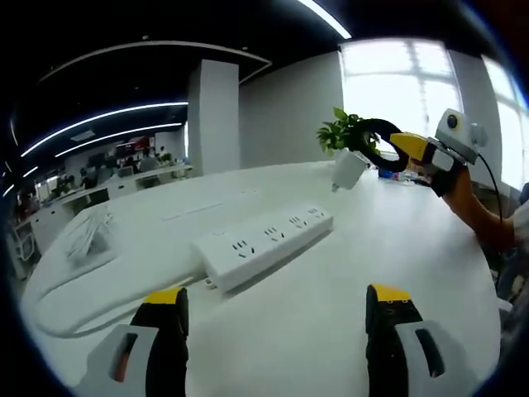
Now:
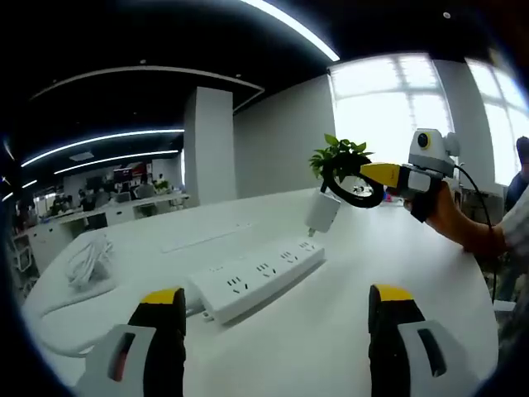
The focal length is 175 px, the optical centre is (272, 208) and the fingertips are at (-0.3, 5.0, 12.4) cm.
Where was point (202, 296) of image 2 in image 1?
[206, 260]
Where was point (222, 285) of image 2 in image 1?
[227, 249]
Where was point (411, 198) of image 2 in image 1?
[433, 173]
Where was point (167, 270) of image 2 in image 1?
[168, 237]
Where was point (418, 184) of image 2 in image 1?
[441, 162]
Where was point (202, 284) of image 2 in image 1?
[206, 248]
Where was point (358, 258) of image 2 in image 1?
[364, 232]
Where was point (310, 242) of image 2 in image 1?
[319, 209]
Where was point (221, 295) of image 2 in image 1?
[226, 260]
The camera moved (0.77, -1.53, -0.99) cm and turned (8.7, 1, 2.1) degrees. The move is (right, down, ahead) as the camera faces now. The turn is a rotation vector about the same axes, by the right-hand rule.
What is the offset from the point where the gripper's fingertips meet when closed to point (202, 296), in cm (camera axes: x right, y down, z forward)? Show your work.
Match in image 1: (206, 260)
Lens distortion: too large to triangulate
Estimated depth ≈ 15.8 cm
Right of the camera ≈ -7.4 cm
Down from the camera ≈ 9.2 cm
From the fingertips = (right, down, depth) − fingertips = (-7.4, 9.2, 15.8) − (-0.3, 5.0, 12.4) = (-7.1, 4.2, 3.4) cm
Between the fingers? no
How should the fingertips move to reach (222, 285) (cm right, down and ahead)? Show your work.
Match in image 1: (227, 249)
Lens distortion: small
Corrected for the turn = (227, 249) rotated by (-8.7, -1, -2.1) degrees = (224, 280)
Shift in y = 280 − 285 = -5 px, too small to triangulate
Estimated depth ≈ 17.5 cm
Right of the camera ≈ -5.5 cm
Down from the camera ≈ 8.5 cm
From the fingertips = (right, down, depth) − fingertips = (-5.5, 8.5, 17.5) − (-0.3, 5.0, 12.4) = (-5.2, 3.5, 5.1) cm
Between the fingers? no
